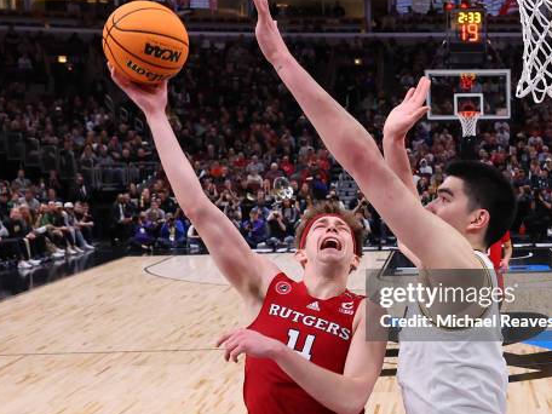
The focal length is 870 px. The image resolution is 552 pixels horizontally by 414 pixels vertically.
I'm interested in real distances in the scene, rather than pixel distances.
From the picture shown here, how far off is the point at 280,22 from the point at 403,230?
2694 centimetres

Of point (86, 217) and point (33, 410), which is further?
point (86, 217)

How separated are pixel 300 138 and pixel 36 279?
1114 centimetres

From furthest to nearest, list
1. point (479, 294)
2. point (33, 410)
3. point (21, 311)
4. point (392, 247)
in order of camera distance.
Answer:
point (392, 247)
point (21, 311)
point (33, 410)
point (479, 294)

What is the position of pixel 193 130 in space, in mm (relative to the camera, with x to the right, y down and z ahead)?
(-2369, -2197, 25037)

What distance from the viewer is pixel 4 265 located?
1533 cm

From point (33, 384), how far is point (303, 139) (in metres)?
17.0

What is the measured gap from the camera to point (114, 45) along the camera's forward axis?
307 cm

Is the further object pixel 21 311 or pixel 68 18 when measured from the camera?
pixel 68 18

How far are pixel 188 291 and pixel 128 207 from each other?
22.3 ft

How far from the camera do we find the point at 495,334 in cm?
236

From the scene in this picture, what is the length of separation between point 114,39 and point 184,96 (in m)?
23.6

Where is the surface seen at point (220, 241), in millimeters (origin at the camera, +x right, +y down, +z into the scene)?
(-180, 113, 2860)

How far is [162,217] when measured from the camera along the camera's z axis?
722 inches

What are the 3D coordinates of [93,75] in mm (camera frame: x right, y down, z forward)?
(-5670, -4088, 27378)

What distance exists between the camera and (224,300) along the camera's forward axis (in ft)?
38.1

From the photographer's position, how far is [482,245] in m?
2.43

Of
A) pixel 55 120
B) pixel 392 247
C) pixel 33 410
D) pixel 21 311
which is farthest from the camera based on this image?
pixel 55 120

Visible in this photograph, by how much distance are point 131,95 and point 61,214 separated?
48.9ft

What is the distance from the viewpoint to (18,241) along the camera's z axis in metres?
15.6

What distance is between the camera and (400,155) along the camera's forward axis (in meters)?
2.68

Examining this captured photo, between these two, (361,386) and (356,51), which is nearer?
(361,386)

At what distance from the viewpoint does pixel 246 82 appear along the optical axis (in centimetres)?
2764
